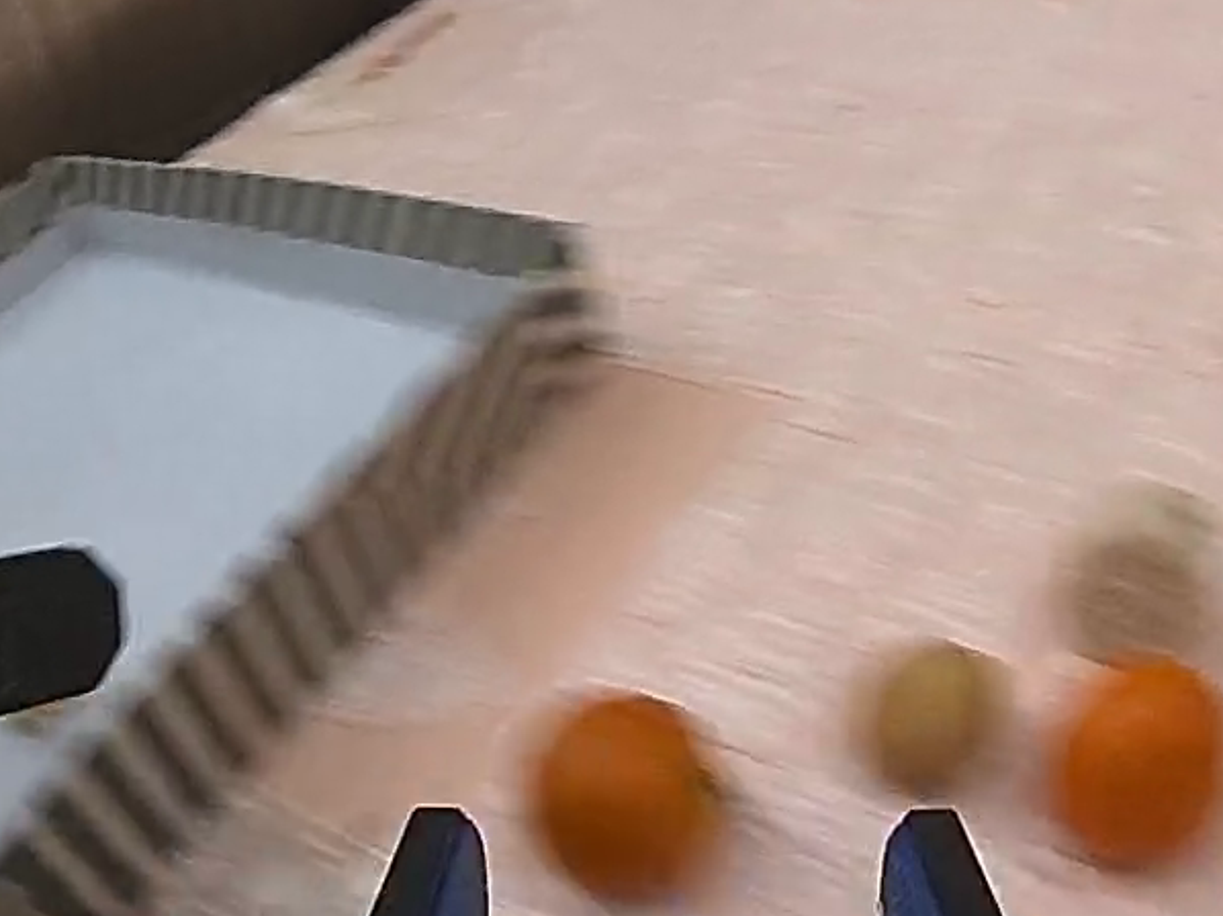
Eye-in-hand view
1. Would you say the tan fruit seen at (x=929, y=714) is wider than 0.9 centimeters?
Yes.
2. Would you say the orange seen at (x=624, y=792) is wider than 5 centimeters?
No.
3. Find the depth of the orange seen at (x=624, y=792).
18.4 centimeters.
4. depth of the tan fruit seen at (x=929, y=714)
19.4 centimeters.
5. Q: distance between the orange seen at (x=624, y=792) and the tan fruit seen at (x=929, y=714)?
5.0 centimeters.
